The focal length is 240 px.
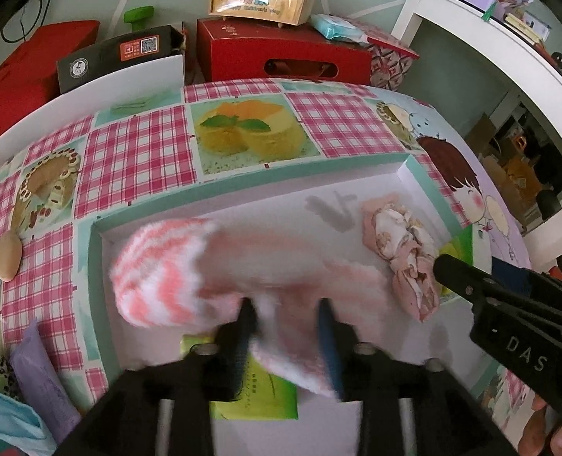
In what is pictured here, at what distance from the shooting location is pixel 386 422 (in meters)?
0.040

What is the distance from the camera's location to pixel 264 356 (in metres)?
0.096

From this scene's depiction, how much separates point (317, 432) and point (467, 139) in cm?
171.9

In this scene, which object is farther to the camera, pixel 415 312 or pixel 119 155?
pixel 119 155

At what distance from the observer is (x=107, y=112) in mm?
207

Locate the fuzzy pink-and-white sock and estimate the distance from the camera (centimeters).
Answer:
[191, 273], 10.3 centimeters

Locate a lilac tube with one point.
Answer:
(45, 372)

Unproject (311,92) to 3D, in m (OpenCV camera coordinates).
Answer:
(0.040, -0.180, 0.277)

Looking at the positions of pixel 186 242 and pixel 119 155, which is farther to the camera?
pixel 119 155

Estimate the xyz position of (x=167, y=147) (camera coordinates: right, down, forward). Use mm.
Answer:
(-106, -77, 195)

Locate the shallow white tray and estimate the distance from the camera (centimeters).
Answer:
(404, 172), 22.0 centimeters

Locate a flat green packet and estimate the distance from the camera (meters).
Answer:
[260,395], 0.095 meters

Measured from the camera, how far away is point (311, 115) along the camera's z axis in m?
0.251

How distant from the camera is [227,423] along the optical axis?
10.2 cm

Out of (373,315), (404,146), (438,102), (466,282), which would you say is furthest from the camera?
(438,102)

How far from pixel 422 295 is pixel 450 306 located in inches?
2.43

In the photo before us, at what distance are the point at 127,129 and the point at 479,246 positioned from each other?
0.332m

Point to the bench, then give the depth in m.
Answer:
[138,148], 0.190 m

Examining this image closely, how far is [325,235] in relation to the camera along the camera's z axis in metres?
0.176

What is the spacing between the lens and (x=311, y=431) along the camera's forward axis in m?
0.106

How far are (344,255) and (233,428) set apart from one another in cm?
14.1

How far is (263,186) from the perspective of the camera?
0.565 ft
